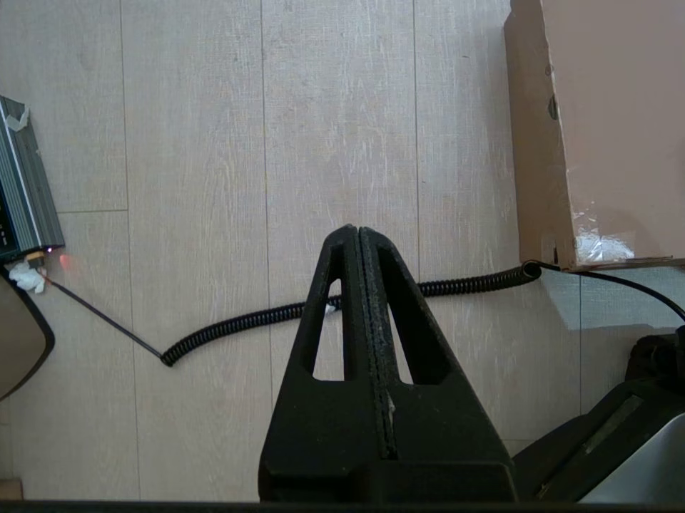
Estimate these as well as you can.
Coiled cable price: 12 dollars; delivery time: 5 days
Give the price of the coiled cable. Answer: 12 dollars
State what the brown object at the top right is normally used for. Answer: storing or shipping things
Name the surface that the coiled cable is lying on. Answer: the wood-look floor
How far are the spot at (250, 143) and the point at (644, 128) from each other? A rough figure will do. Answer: 468 millimetres.
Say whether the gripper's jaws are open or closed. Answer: closed
